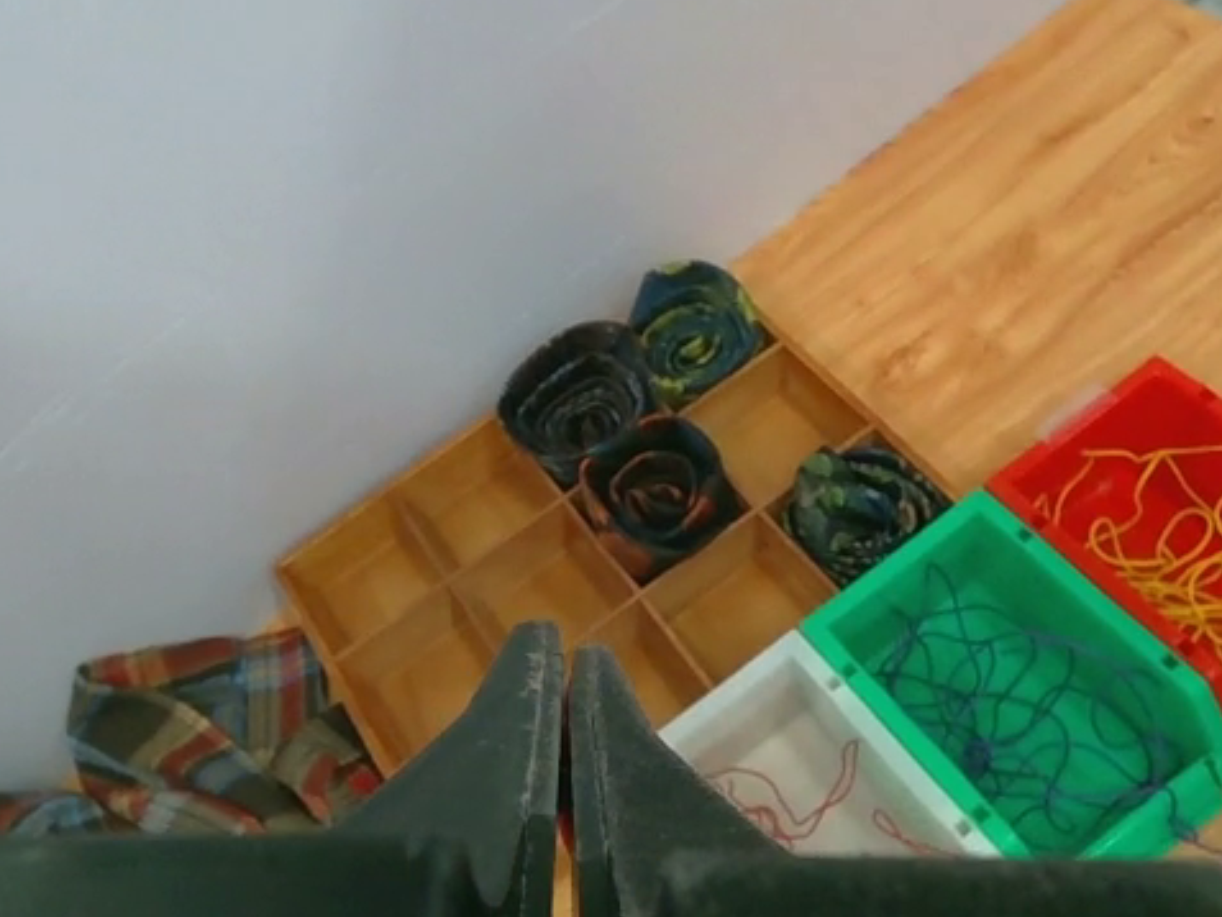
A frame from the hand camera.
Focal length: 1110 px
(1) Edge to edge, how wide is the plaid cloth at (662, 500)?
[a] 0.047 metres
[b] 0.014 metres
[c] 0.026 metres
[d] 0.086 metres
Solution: d
